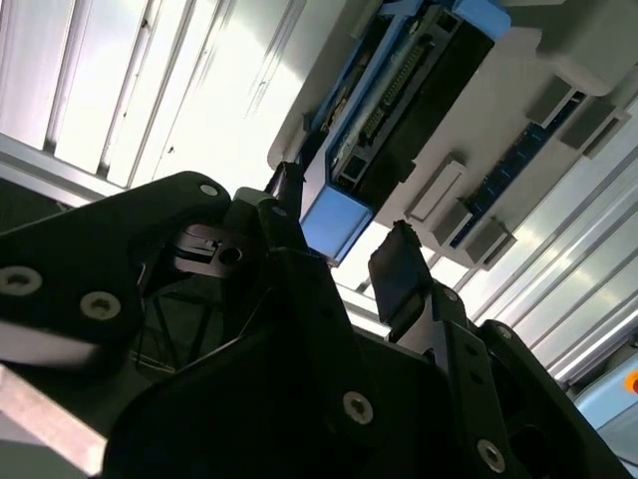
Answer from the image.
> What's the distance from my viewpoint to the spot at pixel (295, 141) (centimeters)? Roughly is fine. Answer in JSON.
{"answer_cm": 28}
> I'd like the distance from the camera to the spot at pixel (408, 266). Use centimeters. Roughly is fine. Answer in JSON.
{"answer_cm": 13}
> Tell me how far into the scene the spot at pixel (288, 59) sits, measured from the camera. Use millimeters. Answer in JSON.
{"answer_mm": 269}
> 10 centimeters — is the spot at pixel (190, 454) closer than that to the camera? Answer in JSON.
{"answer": true}
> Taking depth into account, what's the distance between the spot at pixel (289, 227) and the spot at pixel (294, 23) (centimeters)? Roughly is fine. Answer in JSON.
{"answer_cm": 20}
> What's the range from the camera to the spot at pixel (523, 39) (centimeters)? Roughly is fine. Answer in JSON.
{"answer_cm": 17}
